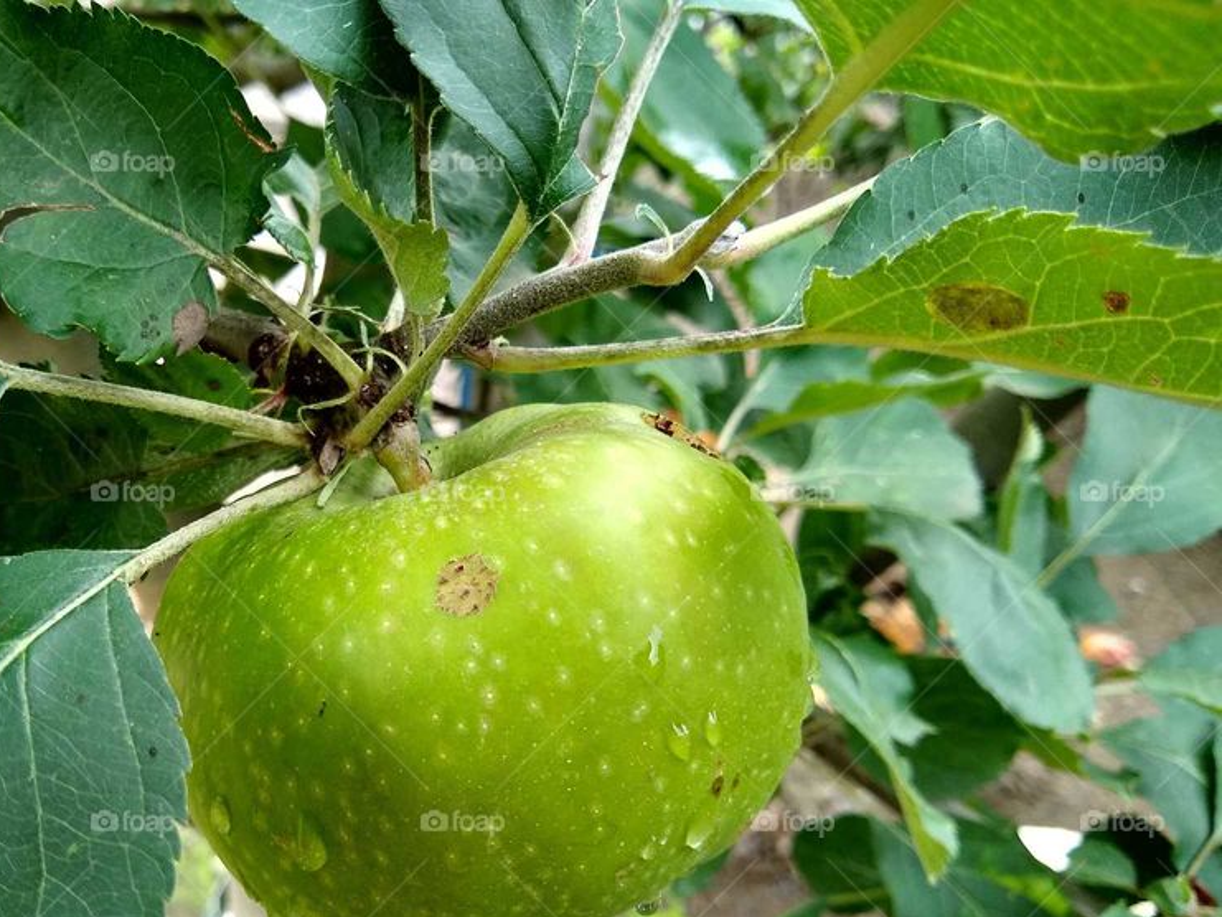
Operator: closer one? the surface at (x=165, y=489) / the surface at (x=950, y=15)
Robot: The surface at (x=950, y=15)
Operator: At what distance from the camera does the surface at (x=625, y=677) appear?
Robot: 16.1cm
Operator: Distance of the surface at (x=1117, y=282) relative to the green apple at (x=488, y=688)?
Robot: 7.1cm
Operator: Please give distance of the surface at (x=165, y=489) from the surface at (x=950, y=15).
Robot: 10.6cm
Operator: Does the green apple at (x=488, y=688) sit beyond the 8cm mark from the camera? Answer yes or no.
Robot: Yes
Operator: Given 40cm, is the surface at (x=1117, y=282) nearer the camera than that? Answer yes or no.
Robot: Yes
